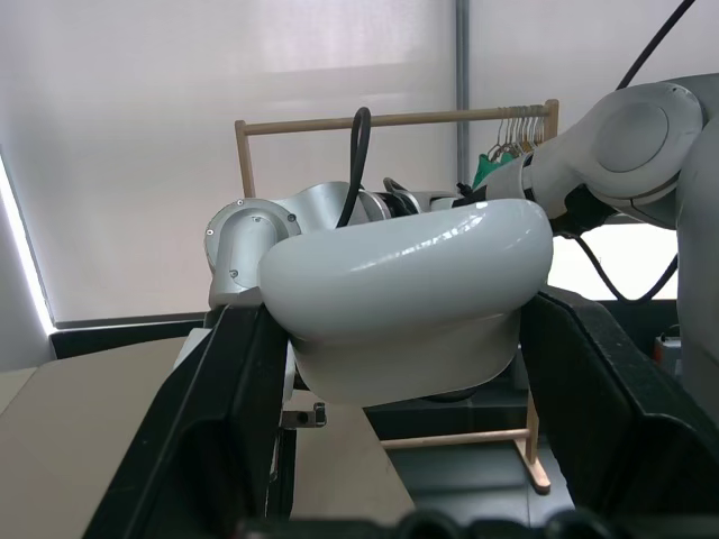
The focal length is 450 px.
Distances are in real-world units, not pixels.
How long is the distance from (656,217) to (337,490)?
11.73 inches

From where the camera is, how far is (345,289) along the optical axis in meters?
0.08

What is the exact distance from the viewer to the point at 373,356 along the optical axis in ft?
0.31

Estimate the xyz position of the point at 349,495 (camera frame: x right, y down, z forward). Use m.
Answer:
(-0.006, 0.173, 0.336)

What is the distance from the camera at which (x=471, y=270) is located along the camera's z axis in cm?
7.8

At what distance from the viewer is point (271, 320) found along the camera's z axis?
0.09 metres

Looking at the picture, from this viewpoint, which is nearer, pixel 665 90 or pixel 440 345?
pixel 440 345

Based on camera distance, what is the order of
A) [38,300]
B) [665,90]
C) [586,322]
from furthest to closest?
[38,300]
[665,90]
[586,322]

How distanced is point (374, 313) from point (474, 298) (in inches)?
0.73

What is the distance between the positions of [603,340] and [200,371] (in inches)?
2.56

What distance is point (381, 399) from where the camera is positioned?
0.10 metres

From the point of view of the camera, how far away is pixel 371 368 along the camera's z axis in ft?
0.32

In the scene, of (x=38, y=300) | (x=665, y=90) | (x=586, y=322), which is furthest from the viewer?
(x=38, y=300)

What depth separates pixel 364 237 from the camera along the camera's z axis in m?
0.08

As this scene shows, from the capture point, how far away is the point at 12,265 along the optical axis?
1.05 metres

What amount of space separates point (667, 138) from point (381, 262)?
253 mm

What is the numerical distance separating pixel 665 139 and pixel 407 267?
0.820 ft

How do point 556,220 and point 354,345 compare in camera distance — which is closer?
point 354,345

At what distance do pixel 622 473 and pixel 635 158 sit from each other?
0.822 ft

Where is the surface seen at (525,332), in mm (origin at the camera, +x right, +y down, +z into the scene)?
(37, 14, 96)

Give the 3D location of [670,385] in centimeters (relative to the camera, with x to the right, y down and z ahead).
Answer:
(4.6, 1.7, 6.3)

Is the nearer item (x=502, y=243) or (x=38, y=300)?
(x=502, y=243)

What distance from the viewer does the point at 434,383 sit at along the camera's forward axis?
101 mm
